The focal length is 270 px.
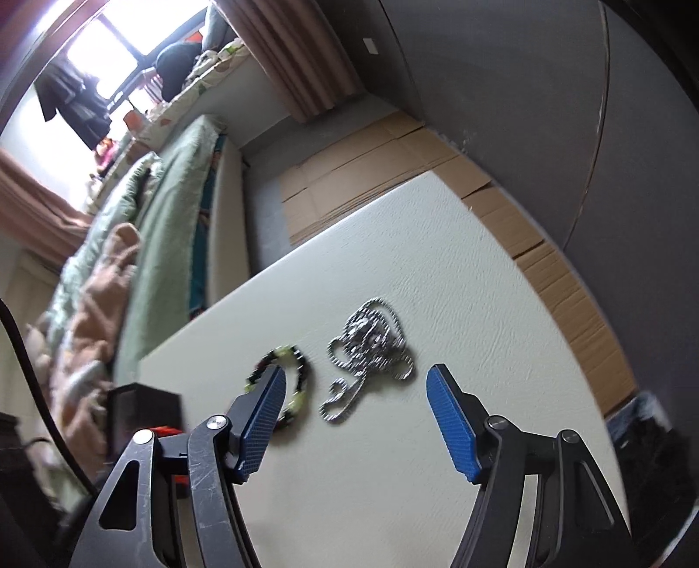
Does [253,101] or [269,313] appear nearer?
[269,313]

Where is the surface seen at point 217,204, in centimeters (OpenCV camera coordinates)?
(-45.2, -32.1, 77.3)

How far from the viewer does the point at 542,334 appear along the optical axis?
126 mm

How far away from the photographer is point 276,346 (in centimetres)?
20.4

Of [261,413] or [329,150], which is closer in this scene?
[261,413]

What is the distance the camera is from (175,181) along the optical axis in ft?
1.994

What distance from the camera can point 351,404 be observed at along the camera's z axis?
16.3 cm

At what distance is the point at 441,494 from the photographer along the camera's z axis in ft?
0.385

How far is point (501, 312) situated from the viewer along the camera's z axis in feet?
0.470

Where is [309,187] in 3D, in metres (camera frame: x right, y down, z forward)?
(-0.177, -0.461, 1.017)

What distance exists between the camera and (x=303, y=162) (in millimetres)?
1124

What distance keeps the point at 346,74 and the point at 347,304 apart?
1.510m

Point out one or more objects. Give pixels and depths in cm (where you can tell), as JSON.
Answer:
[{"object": "bead bracelet", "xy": [293, 380]}, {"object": "black box", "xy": [144, 411], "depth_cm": 18.0}, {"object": "silver chain", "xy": [369, 345]}]

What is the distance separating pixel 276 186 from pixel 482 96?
942mm

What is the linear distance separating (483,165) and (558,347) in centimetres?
78.1

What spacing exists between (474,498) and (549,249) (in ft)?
2.151

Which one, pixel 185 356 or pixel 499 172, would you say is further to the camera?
pixel 499 172

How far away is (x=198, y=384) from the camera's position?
226 mm
